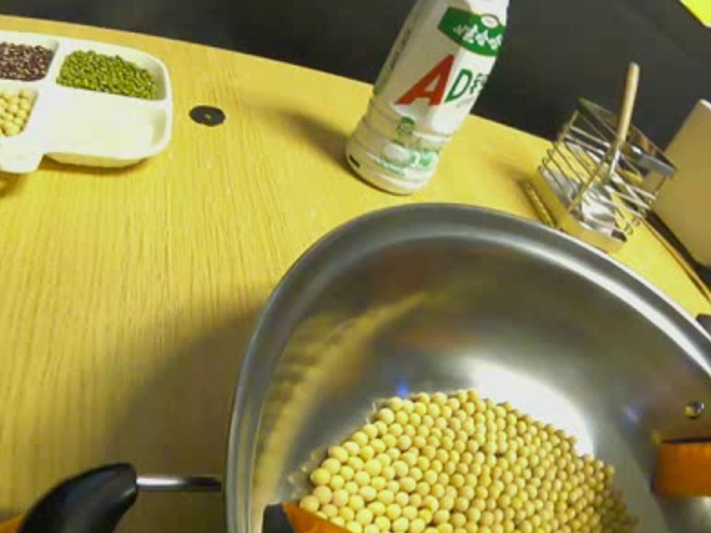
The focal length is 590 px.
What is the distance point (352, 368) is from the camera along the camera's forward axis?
0.725 ft

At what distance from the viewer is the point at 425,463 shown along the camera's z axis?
22.3 cm

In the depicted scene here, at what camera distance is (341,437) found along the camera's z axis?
0.700 ft

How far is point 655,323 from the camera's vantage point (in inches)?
11.09

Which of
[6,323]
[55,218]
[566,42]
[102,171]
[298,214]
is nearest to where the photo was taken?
[6,323]

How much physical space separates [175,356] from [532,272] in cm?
16.5

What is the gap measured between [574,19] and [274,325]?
0.77 m

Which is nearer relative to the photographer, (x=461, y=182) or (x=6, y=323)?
(x=6, y=323)

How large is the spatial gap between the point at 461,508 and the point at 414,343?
0.08 m

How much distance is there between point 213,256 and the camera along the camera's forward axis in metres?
0.28

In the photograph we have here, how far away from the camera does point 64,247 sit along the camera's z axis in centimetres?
23.3

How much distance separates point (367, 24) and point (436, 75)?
0.33 metres

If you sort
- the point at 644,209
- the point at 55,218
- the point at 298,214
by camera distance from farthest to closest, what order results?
the point at 644,209
the point at 298,214
the point at 55,218

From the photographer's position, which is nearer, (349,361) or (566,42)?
(349,361)

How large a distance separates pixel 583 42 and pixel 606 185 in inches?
15.62

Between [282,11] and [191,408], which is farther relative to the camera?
[282,11]

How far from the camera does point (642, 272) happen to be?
50.8cm

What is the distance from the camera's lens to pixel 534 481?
0.786ft

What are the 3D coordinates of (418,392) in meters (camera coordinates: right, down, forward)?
(0.029, 0.061, 0.248)

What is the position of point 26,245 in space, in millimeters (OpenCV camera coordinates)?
(-142, -11, 223)

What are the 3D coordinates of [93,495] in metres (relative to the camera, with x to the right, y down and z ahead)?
(-0.052, 0.056, 0.104)

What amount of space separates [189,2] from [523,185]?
39.2cm

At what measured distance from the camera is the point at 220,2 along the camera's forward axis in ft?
1.78
